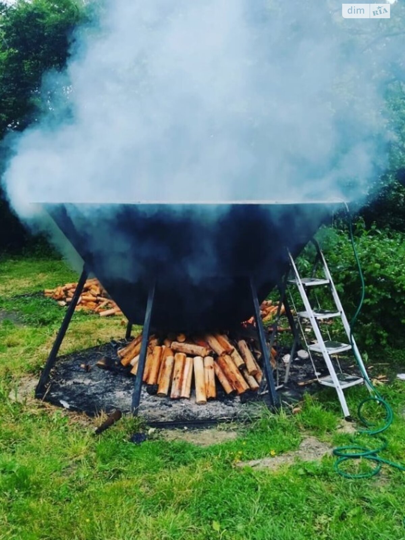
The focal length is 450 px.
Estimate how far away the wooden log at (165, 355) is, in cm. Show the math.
Opposite edges: (165, 345), (158, 383)
Real size ≈ 37.0 cm
Size in pixels = √((165 - 158)² + (383 - 345)²) = 39 px
Depth = focal length × real size / size in pixels = 450 × 37.0 / 39 = 426.9 cm
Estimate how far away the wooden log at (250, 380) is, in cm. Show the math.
Opposite edges: (242, 368), (257, 390)
Real size ≈ 23.4 cm
Size in pixels = √((257 - 242)² + (390 - 368)²) = 27 px
Depth = focal length × real size / size in pixels = 450 × 23.4 / 27 = 390.0 cm
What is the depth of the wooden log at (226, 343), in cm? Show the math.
Opposite edges: (217, 334), (232, 353)
Real size ≈ 23.3 cm
Size in pixels = √((232 - 217)² + (353 - 334)²) = 24 px
Depth = focal length × real size / size in pixels = 450 × 23.3 / 24 = 436.9 cm
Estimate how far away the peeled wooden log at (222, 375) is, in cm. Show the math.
Opposite edges: (213, 362), (232, 393)
Real size ≈ 32.1 cm
Size in pixels = √((232 - 213)² + (393 - 362)²) = 36 px
Depth = focal length × real size / size in pixels = 450 × 32.1 / 36 = 401.2 cm
